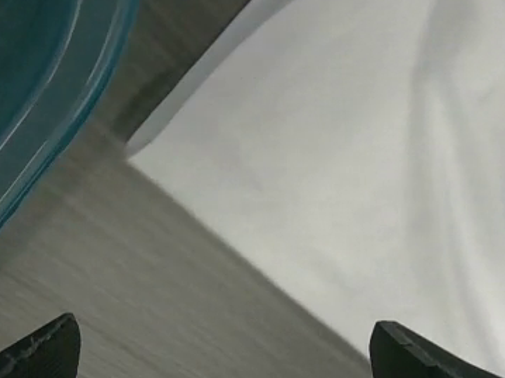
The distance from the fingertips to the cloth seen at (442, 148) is 14.6 cm.
